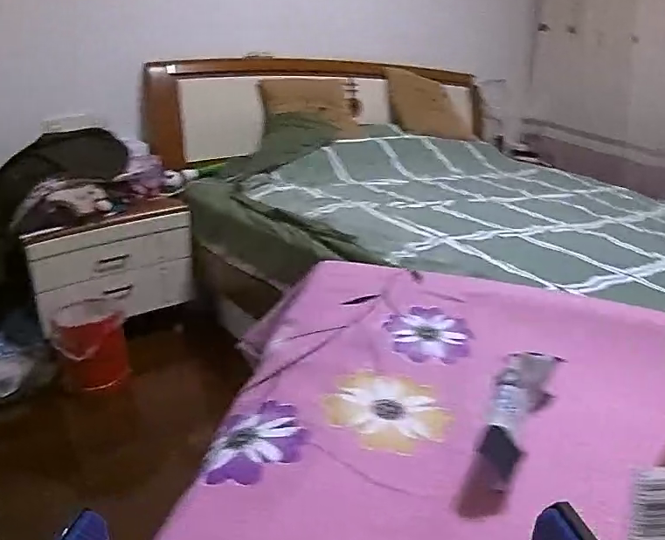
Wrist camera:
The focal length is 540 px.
In camera coordinates, the green plaid bed at <493, 211> has a depth of 1.6 m.
In the depth comparison of point <446, 283> and point <53, 246>, the closer one is point <446, 283>.
Out of point <617, 413> and the nightstand at <109, 263>, the one further from the camera is the nightstand at <109, 263>.
From the camera's viewpoint, the closer of point <641, 124> and the red bucket at <91, 341> is the red bucket at <91, 341>.
Looking through the camera, point <432, 281> is about 0.4 m away.
Of point <183, 152> and point <176, 380>, the one with the larger depth is point <183, 152>.
